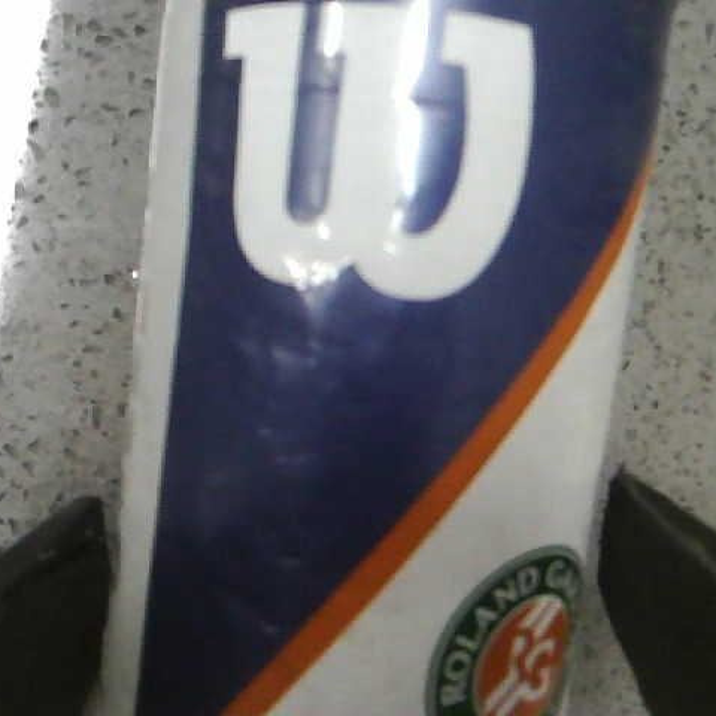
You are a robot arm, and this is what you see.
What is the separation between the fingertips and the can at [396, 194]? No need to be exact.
6 cm.
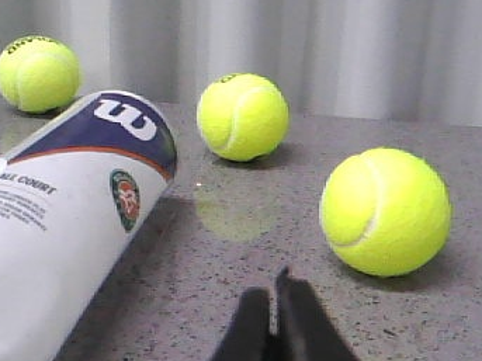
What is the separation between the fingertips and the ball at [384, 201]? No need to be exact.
23 cm.
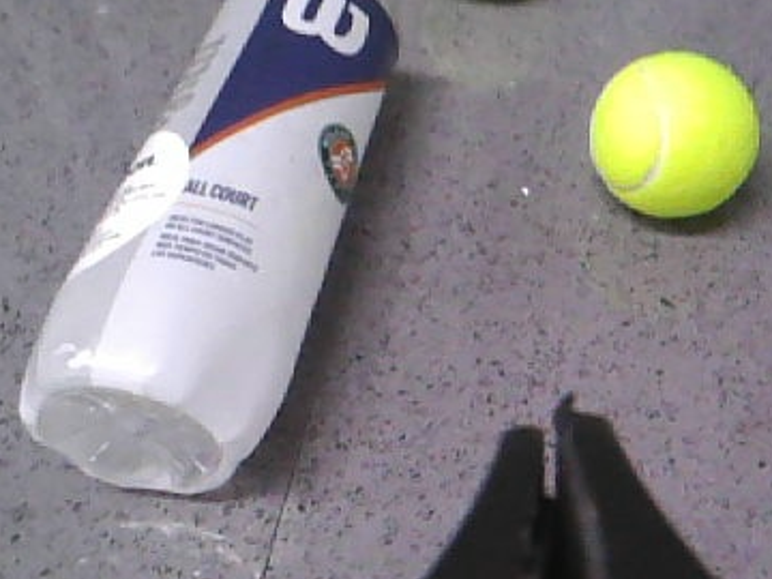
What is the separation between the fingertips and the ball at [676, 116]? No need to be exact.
29 cm.
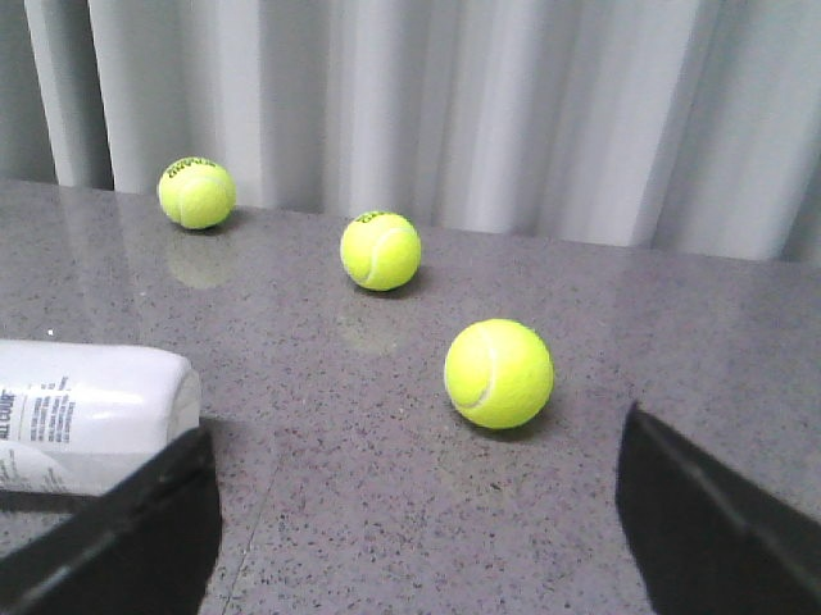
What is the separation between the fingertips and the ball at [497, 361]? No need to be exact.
26 cm.
